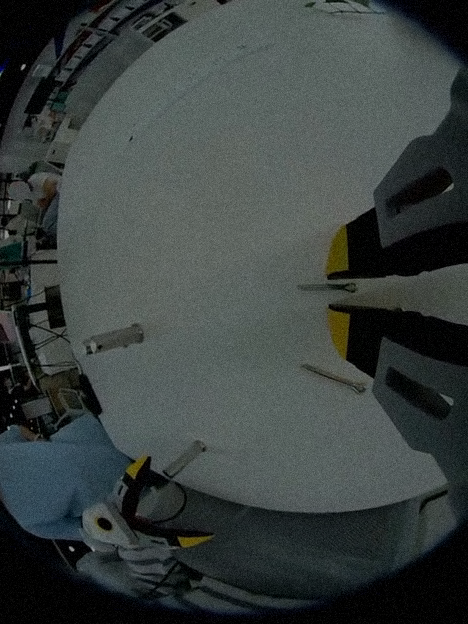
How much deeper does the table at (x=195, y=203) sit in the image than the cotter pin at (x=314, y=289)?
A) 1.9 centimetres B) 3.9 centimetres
B)
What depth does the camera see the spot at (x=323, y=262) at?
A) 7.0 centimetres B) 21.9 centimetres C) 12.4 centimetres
C)
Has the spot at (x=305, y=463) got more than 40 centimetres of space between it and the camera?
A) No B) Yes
A)
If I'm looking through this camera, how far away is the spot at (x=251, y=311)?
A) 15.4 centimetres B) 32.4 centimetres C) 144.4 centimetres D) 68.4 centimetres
A)
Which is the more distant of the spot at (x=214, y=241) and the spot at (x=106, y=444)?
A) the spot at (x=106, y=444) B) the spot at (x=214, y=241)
A)
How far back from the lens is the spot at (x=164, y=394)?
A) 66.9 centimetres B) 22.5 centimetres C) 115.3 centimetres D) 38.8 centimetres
B)
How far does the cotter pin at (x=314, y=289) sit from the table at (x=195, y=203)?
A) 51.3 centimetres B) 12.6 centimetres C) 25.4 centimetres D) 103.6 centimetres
B)
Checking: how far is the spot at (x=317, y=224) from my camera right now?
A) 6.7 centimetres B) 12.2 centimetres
B)
